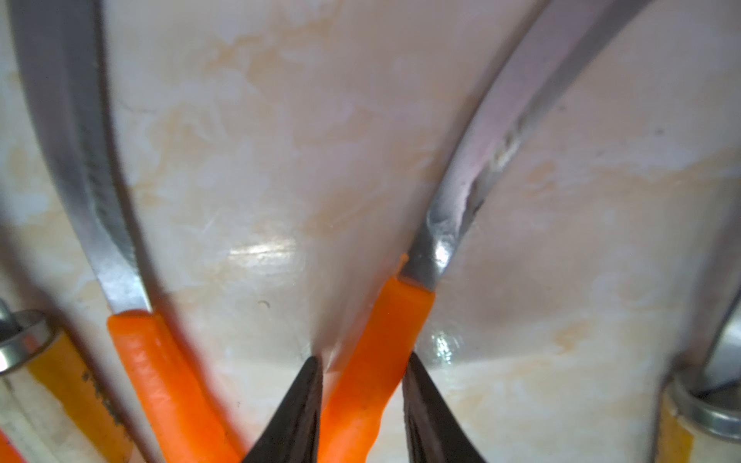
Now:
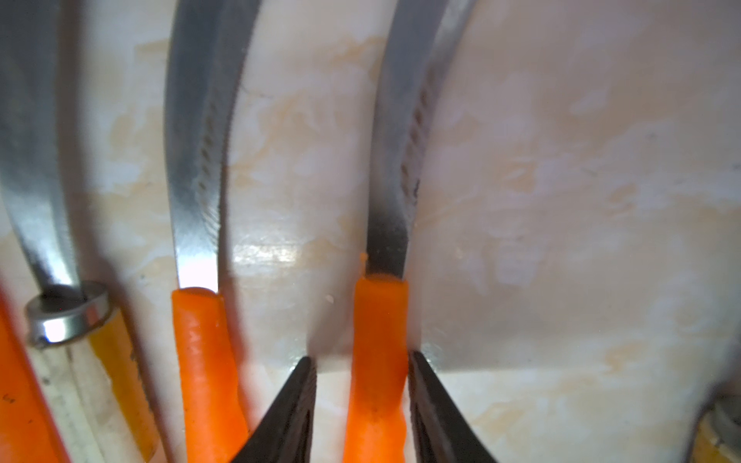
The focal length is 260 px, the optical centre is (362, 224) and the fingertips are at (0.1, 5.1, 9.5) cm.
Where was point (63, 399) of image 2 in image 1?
[13, 425]
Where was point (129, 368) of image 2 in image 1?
[83, 389]
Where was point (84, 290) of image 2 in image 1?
[16, 321]
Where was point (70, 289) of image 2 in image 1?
[3, 321]
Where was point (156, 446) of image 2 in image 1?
[129, 456]
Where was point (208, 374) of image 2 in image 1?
[164, 389]
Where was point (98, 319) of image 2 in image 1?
[37, 346]
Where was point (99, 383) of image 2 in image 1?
[48, 407]
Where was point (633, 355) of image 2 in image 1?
[583, 334]
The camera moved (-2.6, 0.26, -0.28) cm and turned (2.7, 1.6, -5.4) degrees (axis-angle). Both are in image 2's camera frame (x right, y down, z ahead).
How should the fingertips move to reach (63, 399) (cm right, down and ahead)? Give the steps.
Match in image 1: (13, 425)
Lens distortion: small
Corrected for the turn = (13, 425) rotated by (-2.7, -1.6, 5.4) degrees = (-41, 417)
Disparity in x = -41 − 63 = -104 px
Pixels from centre = -41 − 362 = -403 px
Depth = (focal length × move right − pixels from centre × move ahead) ÷ disparity = (260 × (-2.6) − (-403) × (-0.28)) ÷ (-104) = (-676 − 112.84) ÷ (-104) = -788.84 ÷ (-104) = 7.6 cm
Right of the camera ≈ -8.7 cm
Down from the camera ≈ 4.8 cm
Offset = (right, down, depth) − fingertips = (-8.7, 4.8, 7.6) − (0.1, 5.1, 9.5) = (-8.8, -0.3, -1.9) cm
Between the fingers? no
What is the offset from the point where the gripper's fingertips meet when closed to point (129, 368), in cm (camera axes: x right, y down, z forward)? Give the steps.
Match in image 1: (83, 389)
Lens distortion: small
Corrected for the turn = (83, 389) rotated by (-2.7, -1.6, 5.4) degrees = (42, 383)
Disparity in x = 42 − 129 = -87 px
Pixels from centre = 42 − 362 = -320 px
Depth = (focal length × move right − pixels from centre × move ahead) ÷ disparity = (260 × (-2.6) − (-320) × (-0.28)) ÷ (-87) = (-676 − 89.6) ÷ (-87) = -765.6 ÷ (-87) = 8.8 cm
Right of the camera ≈ -7.9 cm
Down from the camera ≈ 4.6 cm
Offset = (right, down, depth) − fingertips = (-7.9, 4.6, 8.8) − (0.1, 5.1, 9.5) = (-8.0, -0.5, -0.7) cm
Between the fingers? no
